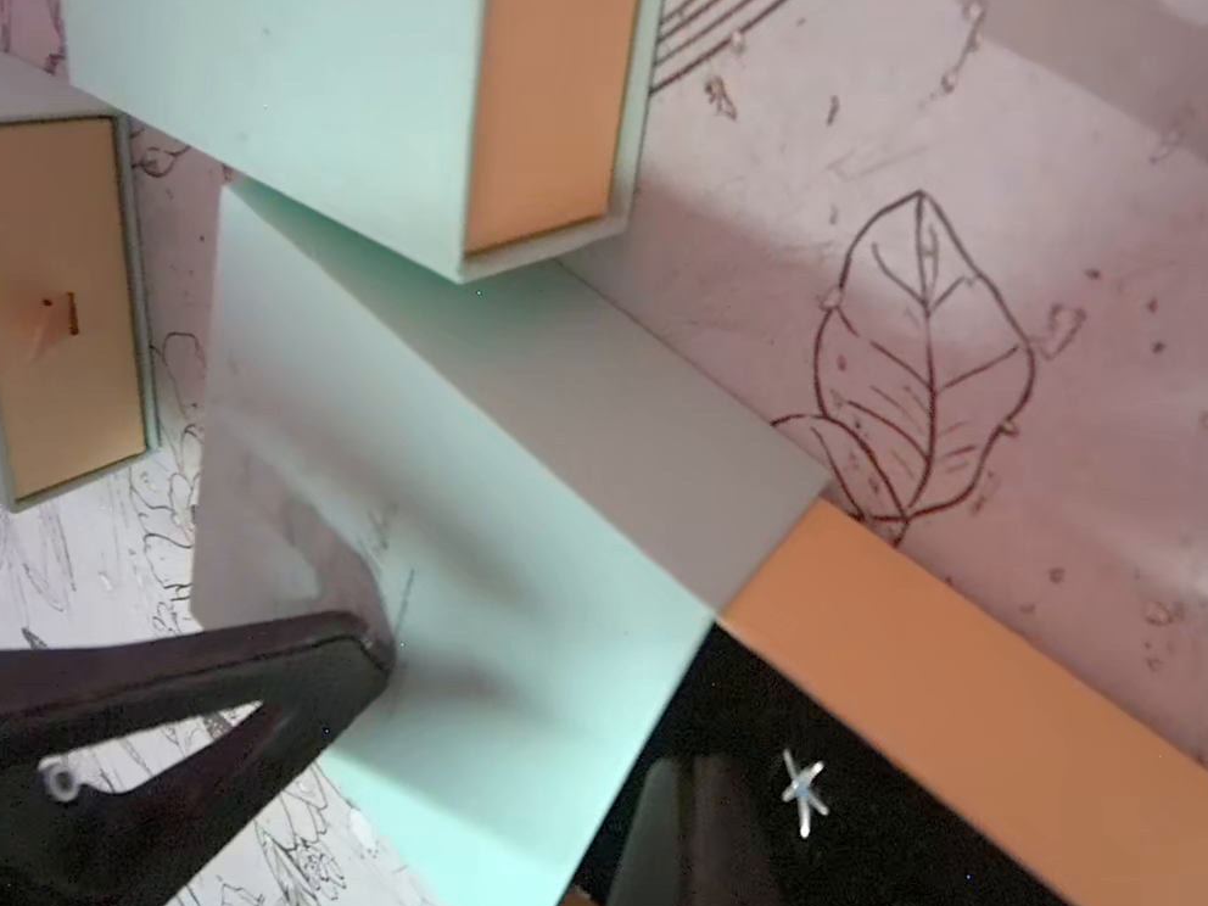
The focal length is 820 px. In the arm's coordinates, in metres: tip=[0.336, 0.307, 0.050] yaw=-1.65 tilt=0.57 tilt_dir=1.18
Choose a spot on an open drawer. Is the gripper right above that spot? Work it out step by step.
Open drawer: pixel (999, 664)
Where the gripper would land: (767, 712)
Error right in the image ≈ 0.026 m
Error up in the image ≈ 0.010 m
Image right, in the arm's axes = (cos(yaw), sin(yaw)) = (cos(-1.65), sin(-1.65)) = (-0.079, -0.997)
Image up, in the arm's axes = (-sin(yaw), cos(yaw)) = (0.997, -0.079)
Move = error right × image right + error up × image up = 0.026 × (-0.079, -0.997) + 0.010 × (0.997, -0.079) = (0.008, -0.027) m
Goal = tip + move = (0.336, 0.307) + (0.008, -0.027) = (0.344, 0.280) m
Length of the move = √(0.008² + (-0.027)²) = 0.028 m
Lined up (within 0.02 m)? 0.028 ≥ 0.02, so no
